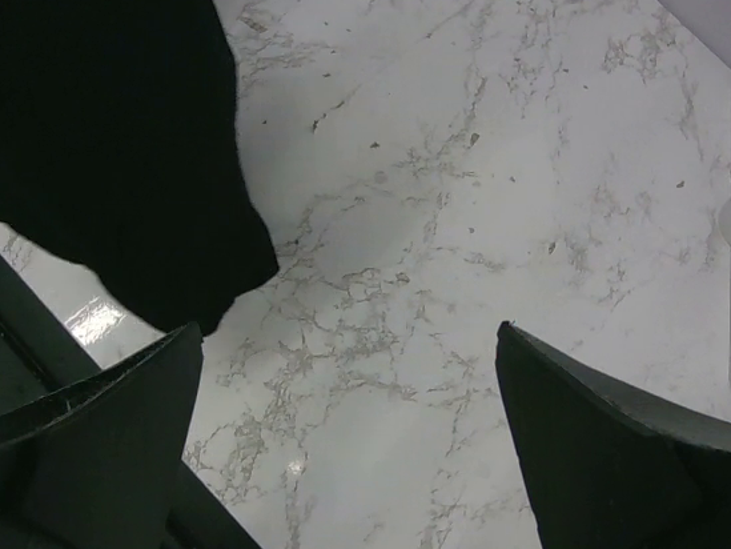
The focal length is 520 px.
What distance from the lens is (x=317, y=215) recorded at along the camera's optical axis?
45.9 cm

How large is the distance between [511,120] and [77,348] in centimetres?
44.6

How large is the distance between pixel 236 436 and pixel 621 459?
1.180ft

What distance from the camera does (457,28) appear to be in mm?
543

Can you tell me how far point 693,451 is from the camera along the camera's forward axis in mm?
66

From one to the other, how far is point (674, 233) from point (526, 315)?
0.19 m

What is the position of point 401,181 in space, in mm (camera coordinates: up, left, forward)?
(86, -33, 483)

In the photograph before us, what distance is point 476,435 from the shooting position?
1.432 feet

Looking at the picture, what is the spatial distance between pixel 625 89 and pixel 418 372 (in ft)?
1.28

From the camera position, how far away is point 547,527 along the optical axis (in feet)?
0.37

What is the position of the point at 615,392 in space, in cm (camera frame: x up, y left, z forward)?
(-2.2, -4.6, 9.7)

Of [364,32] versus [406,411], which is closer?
[406,411]

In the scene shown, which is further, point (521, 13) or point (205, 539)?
point (521, 13)

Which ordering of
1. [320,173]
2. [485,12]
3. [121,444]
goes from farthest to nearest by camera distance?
[485,12] > [320,173] > [121,444]

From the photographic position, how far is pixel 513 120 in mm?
526

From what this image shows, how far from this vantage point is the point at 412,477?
418 millimetres

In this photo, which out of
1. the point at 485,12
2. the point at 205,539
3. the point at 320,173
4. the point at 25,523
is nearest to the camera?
the point at 25,523

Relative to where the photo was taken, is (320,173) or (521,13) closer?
(320,173)

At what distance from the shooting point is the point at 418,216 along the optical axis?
18.80 inches

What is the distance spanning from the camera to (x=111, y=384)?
0.328 ft

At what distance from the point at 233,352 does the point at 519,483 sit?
25.9cm

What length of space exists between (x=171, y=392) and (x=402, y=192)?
38.1 cm

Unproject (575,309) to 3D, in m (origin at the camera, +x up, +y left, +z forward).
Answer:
(-0.033, -0.195, 0.485)
